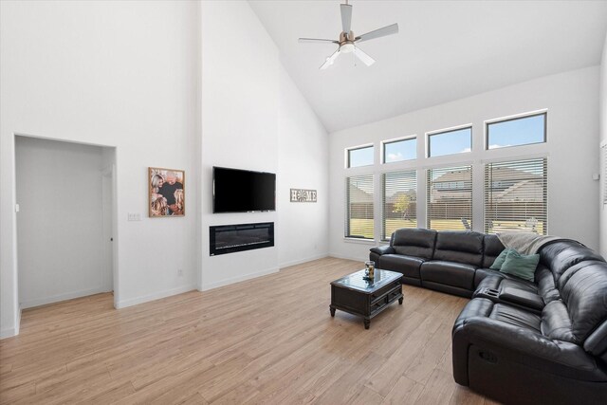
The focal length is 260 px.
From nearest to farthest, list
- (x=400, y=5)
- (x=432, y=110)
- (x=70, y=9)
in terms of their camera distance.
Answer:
(x=70, y=9) → (x=400, y=5) → (x=432, y=110)

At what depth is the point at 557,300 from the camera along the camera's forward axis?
8.34 ft

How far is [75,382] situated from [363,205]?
6.20 m

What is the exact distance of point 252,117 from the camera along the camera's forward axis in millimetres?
5398

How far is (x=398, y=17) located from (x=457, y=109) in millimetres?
2246

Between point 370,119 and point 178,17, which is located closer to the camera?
point 178,17

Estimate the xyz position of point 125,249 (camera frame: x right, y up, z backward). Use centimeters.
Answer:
(-270, -72, -394)

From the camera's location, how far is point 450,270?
4281 mm

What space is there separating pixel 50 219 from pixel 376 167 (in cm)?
646

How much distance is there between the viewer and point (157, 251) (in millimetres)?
4266

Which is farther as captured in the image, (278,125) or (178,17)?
(278,125)

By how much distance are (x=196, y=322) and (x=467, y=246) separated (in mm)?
4624

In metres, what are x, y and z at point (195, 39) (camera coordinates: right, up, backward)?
(-1.96, 2.97, -4.73)

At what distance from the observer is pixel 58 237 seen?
4.03m

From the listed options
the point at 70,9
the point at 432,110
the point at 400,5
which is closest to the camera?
the point at 70,9

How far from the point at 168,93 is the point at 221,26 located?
1714mm

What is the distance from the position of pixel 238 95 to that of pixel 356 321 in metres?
4.53

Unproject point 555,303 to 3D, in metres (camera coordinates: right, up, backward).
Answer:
(2.41, -0.96, -2.49)

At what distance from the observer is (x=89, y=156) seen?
4.32 metres

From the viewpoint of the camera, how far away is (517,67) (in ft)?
14.8

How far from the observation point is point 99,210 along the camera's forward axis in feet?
14.5

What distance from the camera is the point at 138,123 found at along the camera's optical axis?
407 centimetres

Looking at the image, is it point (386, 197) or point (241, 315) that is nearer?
point (241, 315)
